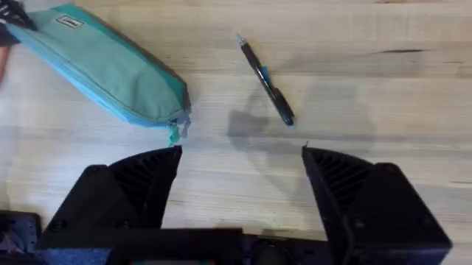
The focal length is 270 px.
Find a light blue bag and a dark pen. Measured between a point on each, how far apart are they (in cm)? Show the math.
Light blue bag: pixel (123, 81), depth ≈ 31.7 cm
Dark pen: pixel (276, 96), depth ≈ 37.1 cm
Difference across the image ≈ 18.7 cm
Depth difference = 37.1 − 31.7 = 5.4 cm
Distance = √(difference across the image² + depth difference²) = √(18.7² + 5.4²) = 19.5 cm
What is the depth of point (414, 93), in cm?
35.7
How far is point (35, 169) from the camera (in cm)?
44.9
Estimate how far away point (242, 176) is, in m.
0.406
